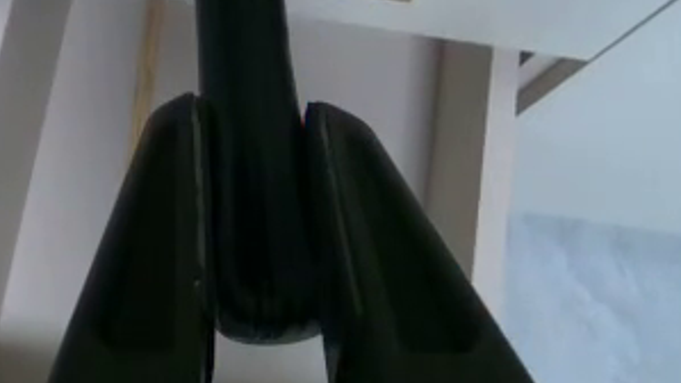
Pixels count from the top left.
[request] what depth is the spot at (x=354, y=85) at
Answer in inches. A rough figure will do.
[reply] 27 inches
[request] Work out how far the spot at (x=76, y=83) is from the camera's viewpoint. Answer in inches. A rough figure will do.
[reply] 24 inches
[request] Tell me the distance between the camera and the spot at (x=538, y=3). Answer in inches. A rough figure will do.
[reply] 17 inches
